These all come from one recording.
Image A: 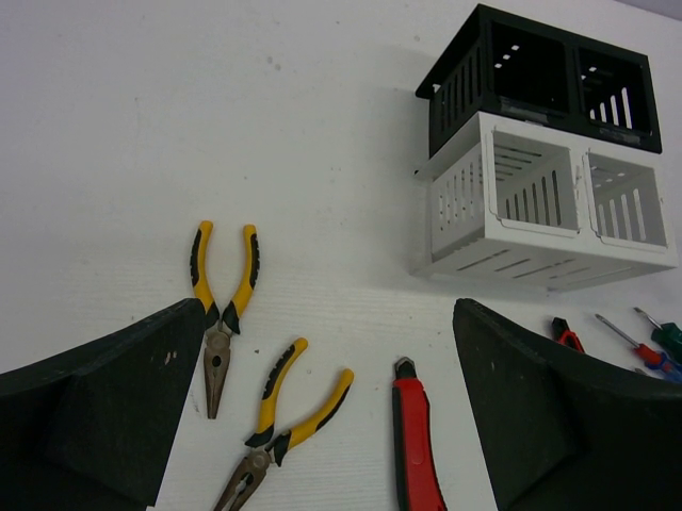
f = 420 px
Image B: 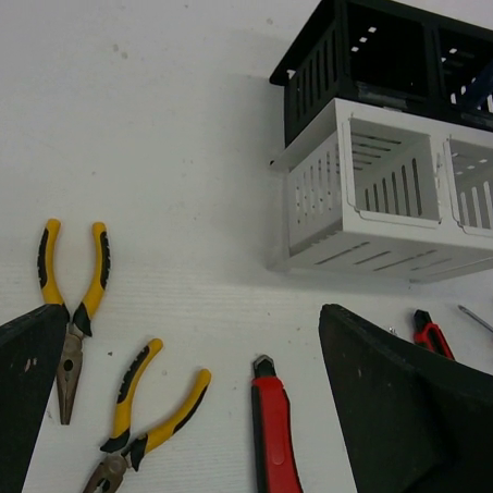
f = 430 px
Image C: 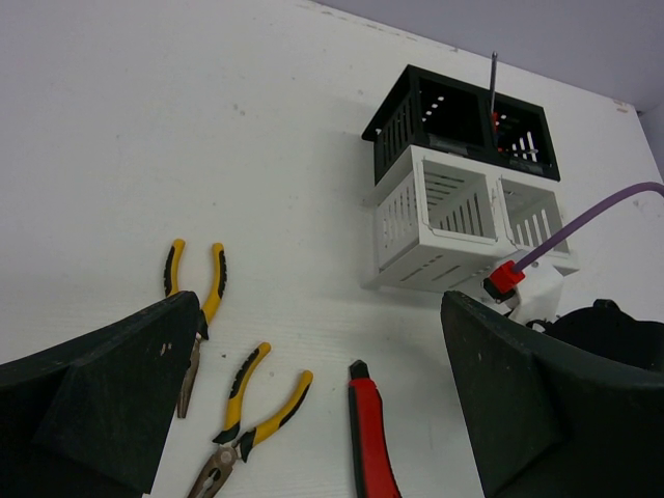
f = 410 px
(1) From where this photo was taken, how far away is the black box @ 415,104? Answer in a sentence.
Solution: In this image, the depth of the black box @ 415,104 is roughly 41.3cm.
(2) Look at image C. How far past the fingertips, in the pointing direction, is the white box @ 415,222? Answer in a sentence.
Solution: The forward offset of the white box @ 415,222 from the gripper's fingertips along the tool axis is 17.0cm.
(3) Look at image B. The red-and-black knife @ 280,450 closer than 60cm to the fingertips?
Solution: Yes.
